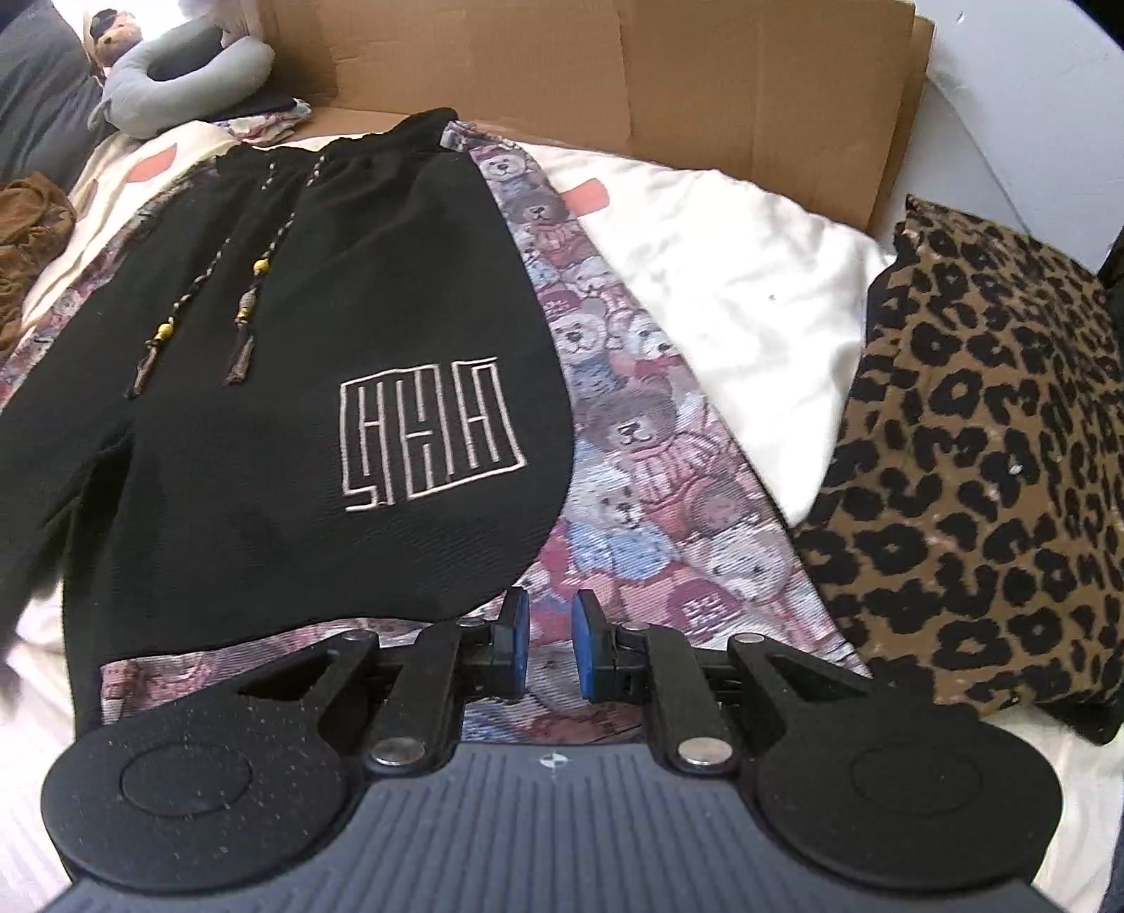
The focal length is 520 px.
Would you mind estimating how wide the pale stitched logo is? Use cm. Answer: 8.3
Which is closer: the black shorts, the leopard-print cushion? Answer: leopard-print cushion
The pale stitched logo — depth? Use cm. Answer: 23.4
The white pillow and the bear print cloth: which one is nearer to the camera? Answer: bear print cloth
